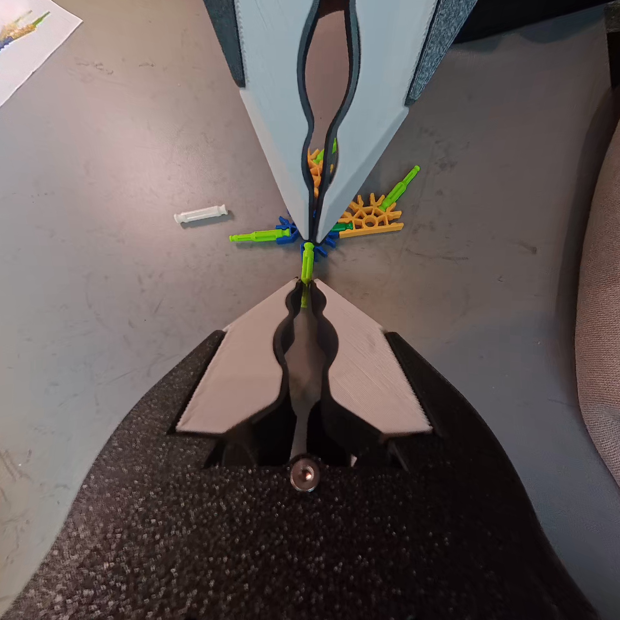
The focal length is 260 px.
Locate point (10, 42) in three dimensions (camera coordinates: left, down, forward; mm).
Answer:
(236, -211, 205)

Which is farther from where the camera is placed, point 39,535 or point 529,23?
point 529,23

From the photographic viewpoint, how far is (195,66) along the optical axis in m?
0.19

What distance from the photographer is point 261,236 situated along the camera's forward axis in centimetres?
15.7

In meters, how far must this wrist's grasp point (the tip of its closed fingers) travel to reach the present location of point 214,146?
0.12

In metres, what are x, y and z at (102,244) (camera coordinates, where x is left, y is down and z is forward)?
(0.136, -0.043, 0.170)

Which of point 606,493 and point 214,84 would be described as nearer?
point 606,493

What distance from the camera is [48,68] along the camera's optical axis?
199 mm

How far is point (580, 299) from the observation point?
0.442ft

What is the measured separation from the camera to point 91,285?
16.5 cm

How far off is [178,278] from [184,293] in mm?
10

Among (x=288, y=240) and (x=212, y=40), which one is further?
(x=212, y=40)

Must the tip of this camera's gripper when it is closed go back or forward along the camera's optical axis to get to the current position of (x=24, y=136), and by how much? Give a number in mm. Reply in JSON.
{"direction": "forward", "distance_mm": 37}

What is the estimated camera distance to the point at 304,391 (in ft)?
0.48

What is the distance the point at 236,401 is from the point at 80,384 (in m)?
0.14

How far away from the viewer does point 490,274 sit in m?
0.15

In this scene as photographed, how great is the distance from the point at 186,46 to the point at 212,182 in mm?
116

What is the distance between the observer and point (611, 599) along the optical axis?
0.388 feet

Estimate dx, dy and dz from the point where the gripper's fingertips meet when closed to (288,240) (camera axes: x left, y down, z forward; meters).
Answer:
(0.013, -0.028, 0.004)

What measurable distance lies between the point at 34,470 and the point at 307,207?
0.21 metres

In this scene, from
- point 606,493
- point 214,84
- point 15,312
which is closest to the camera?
point 606,493

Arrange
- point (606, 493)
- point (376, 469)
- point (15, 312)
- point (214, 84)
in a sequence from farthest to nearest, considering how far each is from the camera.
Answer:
point (214, 84) > point (15, 312) > point (606, 493) > point (376, 469)

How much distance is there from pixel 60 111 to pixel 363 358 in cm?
27.8

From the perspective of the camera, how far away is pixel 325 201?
11.6 centimetres

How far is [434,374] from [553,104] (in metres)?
0.21

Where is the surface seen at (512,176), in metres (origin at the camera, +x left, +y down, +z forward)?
(-0.123, -0.081, 0.158)

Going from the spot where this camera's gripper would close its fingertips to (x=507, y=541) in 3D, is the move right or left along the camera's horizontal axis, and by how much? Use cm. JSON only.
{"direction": "right", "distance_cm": 3.5}
